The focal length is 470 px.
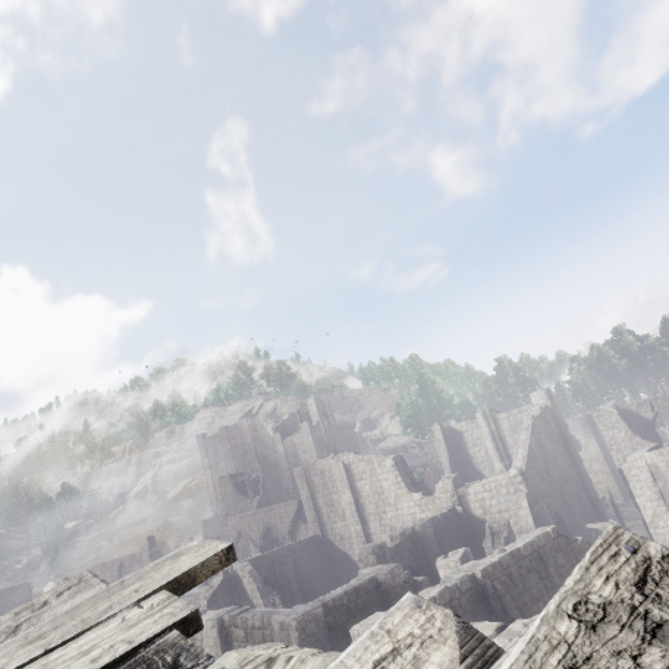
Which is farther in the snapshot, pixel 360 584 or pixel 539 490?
pixel 539 490

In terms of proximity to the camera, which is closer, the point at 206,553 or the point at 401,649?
the point at 401,649

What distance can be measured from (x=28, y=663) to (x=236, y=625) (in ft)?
58.2

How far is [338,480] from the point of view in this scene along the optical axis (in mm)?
40190

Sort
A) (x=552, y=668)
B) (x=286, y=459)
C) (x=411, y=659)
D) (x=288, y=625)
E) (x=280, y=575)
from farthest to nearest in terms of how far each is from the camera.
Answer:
(x=286, y=459) > (x=280, y=575) > (x=288, y=625) > (x=411, y=659) > (x=552, y=668)

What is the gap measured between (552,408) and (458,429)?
27.4 feet

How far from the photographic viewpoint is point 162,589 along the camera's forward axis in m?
3.33

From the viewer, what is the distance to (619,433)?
139 feet

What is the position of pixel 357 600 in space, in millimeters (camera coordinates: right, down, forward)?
(753, 10074, 17467)

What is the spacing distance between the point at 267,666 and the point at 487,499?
33.1 metres

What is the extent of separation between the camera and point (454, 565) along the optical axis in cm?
2240

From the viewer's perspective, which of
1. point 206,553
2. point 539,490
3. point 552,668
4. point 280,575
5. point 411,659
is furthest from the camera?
point 280,575

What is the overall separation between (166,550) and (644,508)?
221 feet

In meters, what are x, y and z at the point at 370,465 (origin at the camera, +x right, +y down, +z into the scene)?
(2.70, 11.00, 38.55)

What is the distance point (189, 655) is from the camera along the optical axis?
247 centimetres

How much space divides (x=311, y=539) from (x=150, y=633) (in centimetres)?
4155

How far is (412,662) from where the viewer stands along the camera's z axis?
2.07 m

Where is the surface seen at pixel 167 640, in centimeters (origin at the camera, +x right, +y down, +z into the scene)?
(-100, 184, 265)

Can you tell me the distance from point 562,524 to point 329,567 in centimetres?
1926

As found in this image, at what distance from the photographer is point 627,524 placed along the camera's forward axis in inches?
1970

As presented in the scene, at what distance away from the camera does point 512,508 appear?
3109 centimetres

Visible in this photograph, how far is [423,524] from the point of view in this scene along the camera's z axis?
29.4 metres

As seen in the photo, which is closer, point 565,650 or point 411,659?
point 565,650
